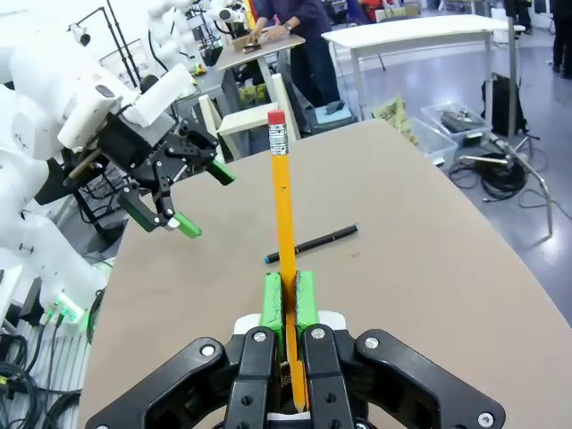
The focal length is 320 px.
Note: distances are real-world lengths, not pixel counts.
What is the direct line distance between point [103, 208] and point [56, 54]?
270.9 centimeters
Could you estimate how far point [310, 160] is from the camera?
59.3 centimeters
Which one is farther, camera-wise: point [103, 208] or point [72, 280]?
point [103, 208]
Which has the larger distance to the camera, point [298, 256] or point [242, 385]?
point [298, 256]
Please verify whether the lens is less than 20 centimeters from point [56, 54].
no
i need the depth for point [65, 407]
45.2 centimeters
